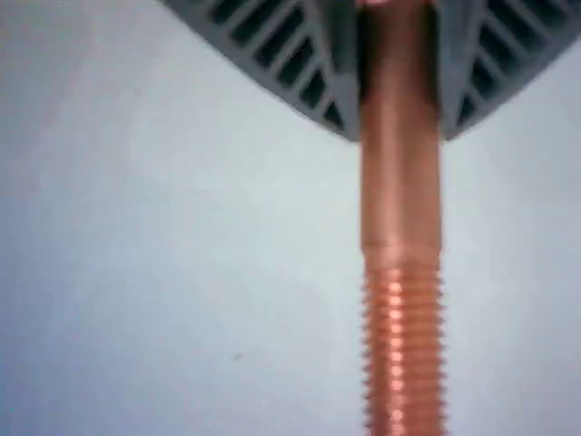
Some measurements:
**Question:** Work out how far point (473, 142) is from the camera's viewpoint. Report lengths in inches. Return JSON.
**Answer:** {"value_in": 7}

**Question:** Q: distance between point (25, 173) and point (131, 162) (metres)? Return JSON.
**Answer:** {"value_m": 0.04}

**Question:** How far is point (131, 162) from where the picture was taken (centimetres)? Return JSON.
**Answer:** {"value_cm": 16}

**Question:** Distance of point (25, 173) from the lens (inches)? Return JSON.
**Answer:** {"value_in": 6}

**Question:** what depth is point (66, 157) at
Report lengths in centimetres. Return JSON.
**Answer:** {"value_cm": 16}

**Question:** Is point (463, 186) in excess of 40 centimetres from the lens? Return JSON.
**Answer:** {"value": false}

